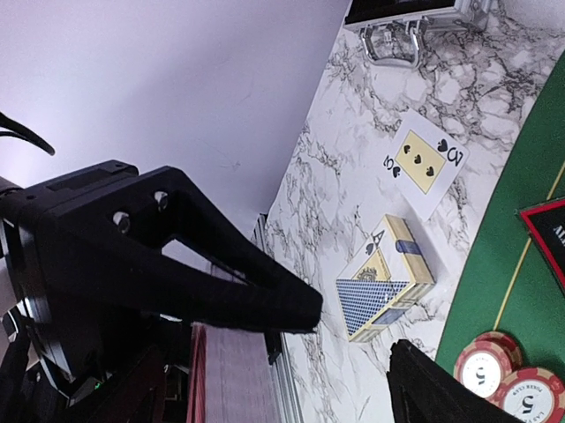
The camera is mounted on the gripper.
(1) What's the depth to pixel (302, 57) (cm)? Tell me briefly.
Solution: Estimated at 47.0 centimeters.
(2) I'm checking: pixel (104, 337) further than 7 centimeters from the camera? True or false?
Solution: true
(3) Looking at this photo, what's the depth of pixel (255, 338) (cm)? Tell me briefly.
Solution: Its depth is about 7.5 centimeters.
